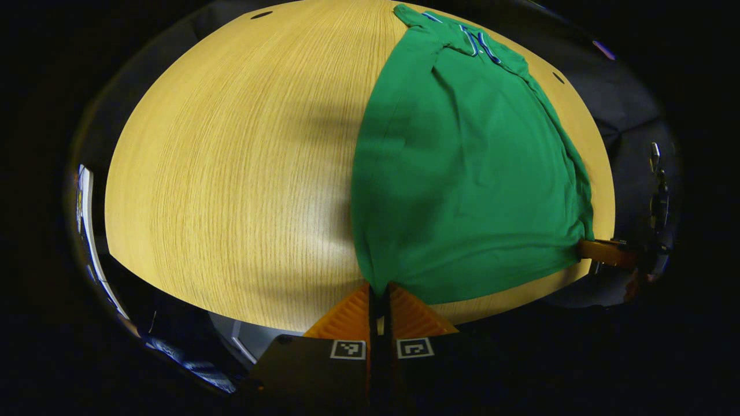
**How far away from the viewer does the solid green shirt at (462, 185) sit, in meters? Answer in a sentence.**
The camera's distance to the solid green shirt at (462, 185) comes out to 0.137 m.

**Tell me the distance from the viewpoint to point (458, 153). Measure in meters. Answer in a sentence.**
In this image, the depth of point (458, 153) is roughly 0.138 m.

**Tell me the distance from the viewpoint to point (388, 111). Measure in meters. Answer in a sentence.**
In camera coordinates, point (388, 111) has a depth of 0.136 m.

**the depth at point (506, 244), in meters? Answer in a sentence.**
The estimated depth of point (506, 244) from the camera is 0.143 m.

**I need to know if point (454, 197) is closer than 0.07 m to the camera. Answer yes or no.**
No.

